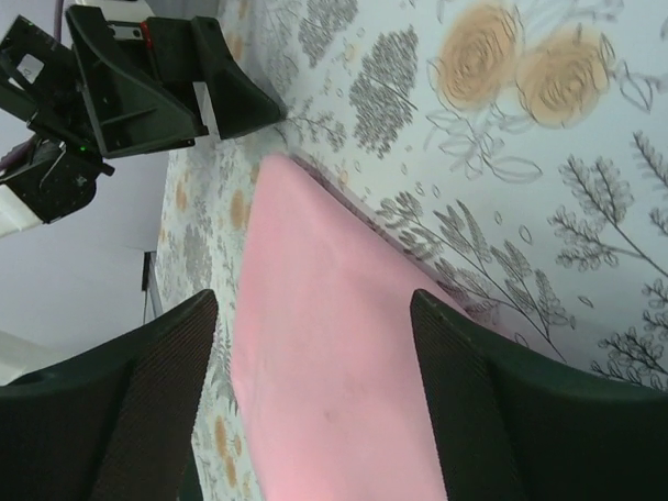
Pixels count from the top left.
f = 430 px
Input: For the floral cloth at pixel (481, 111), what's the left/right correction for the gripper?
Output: right: 6.5 centimeters
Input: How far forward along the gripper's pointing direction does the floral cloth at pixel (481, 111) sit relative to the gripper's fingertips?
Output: 6.5 centimeters
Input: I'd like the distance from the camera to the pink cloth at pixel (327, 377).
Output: 22.7 centimeters
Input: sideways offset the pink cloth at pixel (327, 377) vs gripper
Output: right: 0.7 centimeters
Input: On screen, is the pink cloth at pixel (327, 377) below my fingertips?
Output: yes
